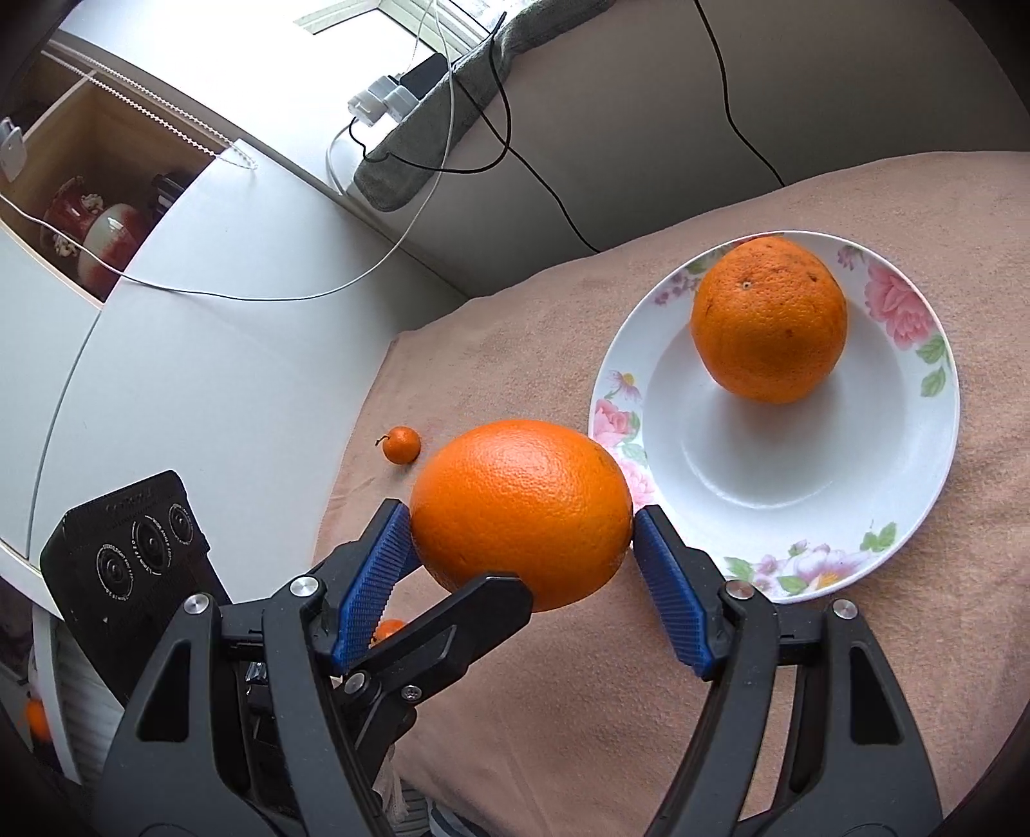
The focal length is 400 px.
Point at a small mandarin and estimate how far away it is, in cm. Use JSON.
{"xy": [401, 445], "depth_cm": 35.4}
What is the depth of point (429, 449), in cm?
35.5
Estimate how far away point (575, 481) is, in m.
0.101
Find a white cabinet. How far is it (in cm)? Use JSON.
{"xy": [194, 361], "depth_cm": 33.5}
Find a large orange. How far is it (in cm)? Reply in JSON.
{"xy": [522, 512], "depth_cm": 9.6}
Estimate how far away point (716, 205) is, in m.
0.347
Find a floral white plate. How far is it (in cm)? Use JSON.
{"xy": [837, 516], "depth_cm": 11.0}
